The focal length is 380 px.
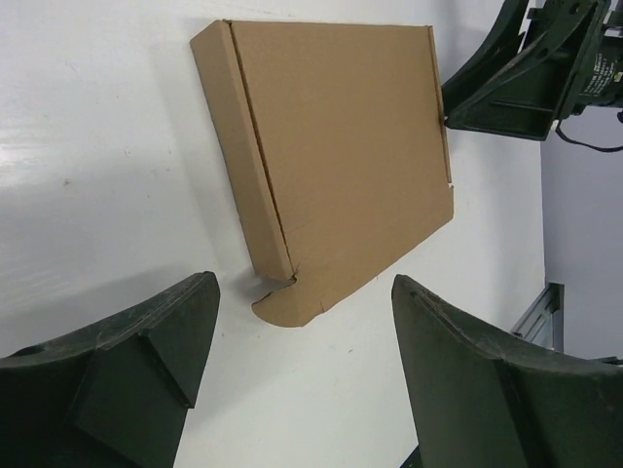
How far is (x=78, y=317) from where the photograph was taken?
168 mm

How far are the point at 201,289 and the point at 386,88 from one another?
0.666ft

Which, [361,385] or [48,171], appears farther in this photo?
[361,385]

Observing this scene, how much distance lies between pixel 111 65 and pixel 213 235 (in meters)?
0.09

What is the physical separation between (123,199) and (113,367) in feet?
0.40

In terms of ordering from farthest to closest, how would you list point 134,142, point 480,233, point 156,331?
1. point 480,233
2. point 134,142
3. point 156,331

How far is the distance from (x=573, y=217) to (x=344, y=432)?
581mm

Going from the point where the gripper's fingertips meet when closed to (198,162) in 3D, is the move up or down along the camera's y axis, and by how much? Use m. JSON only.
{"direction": "up", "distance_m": 0.054}

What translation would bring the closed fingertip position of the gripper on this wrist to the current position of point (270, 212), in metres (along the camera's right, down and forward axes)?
(-0.018, -0.027, 0.050)

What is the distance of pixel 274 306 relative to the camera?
0.709 feet

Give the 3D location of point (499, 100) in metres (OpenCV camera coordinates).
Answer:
(0.146, -0.103, 0.296)

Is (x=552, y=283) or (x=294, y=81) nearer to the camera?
(x=294, y=81)

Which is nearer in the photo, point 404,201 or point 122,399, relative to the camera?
point 122,399

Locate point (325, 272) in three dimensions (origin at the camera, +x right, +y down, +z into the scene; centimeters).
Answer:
(0.8, 2.3, 22.9)

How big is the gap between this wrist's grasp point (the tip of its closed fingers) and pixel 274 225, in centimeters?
5.8

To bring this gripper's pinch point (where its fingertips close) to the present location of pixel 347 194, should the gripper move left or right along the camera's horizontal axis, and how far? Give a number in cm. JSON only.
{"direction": "right", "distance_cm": 2.6}

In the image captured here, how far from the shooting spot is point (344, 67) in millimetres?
234

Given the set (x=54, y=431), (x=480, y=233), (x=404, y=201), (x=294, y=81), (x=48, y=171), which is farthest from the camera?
(x=480, y=233)

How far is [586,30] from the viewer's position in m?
0.26

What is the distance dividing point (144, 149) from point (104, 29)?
0.175 ft

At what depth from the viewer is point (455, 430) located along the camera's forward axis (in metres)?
0.08

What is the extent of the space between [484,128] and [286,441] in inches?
10.93

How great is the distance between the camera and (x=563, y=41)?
26.5 cm

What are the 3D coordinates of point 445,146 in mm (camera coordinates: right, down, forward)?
(114, -74, 327)

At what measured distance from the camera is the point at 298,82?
0.683ft

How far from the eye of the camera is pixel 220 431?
0.22 metres

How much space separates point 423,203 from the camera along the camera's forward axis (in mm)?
307
